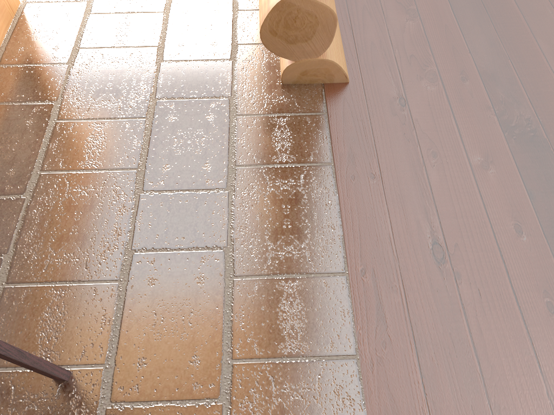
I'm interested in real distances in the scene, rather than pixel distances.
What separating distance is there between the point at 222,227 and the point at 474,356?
0.99 m

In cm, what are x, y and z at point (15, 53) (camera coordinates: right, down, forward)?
(-134, -79, 245)

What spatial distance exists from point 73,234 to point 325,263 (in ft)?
3.17

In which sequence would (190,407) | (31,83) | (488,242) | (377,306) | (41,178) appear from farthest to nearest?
(31,83) → (41,178) → (488,242) → (377,306) → (190,407)

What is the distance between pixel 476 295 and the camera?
5.55 feet

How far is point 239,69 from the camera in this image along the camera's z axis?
2377 millimetres

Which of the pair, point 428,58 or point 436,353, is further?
point 428,58

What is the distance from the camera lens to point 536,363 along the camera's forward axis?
5.11 feet

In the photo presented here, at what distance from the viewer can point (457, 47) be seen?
8.11 feet

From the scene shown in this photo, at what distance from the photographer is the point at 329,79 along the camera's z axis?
230 centimetres

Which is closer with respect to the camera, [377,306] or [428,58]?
[377,306]

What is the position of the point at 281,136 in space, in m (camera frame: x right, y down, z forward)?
(0.02, -0.31, 2.12)

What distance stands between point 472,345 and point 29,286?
155cm

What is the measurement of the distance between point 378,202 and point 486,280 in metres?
0.49

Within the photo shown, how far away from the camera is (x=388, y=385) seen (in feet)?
4.98

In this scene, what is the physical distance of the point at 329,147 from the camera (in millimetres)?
2086

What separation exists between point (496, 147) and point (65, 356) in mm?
1879

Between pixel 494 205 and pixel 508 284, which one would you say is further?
pixel 494 205

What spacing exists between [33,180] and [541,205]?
2068 mm

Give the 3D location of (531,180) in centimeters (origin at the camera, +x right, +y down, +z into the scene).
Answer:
(105, -11, 198)

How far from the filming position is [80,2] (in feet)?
8.88

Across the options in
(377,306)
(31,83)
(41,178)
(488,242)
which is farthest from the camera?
(31,83)

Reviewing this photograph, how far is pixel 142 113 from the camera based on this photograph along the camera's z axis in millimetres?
2208
